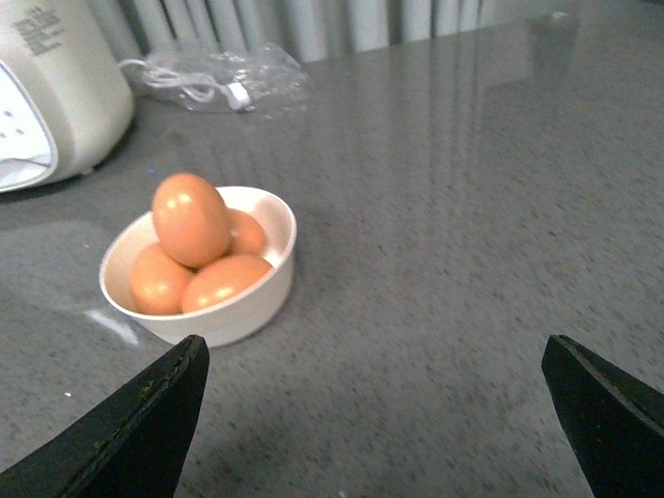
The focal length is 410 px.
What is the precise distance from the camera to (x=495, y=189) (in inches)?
13.02

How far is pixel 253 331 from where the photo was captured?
0.24 m

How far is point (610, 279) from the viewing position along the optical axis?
24.7 cm

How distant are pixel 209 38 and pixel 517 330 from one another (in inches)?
22.93

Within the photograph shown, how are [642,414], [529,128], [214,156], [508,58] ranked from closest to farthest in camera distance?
[642,414] < [529,128] < [214,156] < [508,58]

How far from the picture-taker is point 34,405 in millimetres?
233

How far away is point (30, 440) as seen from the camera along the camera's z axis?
21.7 cm

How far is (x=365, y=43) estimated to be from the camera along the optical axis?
65.1cm

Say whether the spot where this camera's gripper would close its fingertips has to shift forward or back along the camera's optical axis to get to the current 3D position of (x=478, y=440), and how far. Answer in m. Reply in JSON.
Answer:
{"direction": "forward", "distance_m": 0.089}

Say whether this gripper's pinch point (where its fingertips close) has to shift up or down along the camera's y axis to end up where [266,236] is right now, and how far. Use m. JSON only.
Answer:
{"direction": "up", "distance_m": 0.035}

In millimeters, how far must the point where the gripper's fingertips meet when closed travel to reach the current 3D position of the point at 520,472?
128

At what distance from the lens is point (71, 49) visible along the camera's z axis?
14.94 inches

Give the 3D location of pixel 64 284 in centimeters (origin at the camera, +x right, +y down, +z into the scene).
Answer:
(-20.3, 2.3, 31.0)

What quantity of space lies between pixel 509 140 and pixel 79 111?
40.9 centimetres

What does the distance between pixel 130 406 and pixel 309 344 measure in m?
0.17

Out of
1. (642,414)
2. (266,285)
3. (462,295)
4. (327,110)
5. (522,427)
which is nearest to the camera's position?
(642,414)

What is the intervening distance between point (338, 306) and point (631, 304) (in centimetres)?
16.8

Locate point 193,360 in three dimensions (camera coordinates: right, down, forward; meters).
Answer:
(-0.031, 0.024, 0.093)

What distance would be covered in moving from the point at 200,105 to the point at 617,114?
0.48m

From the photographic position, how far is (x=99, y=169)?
1.476ft

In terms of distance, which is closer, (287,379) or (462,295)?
(287,379)

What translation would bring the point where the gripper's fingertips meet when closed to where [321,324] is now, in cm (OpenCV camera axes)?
(-1.5, 2.0, 15.1)

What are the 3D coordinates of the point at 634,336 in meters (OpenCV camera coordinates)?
(0.160, 0.044, 0.217)

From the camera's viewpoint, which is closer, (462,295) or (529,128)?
(462,295)

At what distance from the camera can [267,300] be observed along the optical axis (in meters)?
0.23

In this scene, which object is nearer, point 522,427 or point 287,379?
point 522,427

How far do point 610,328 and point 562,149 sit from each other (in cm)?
19.8
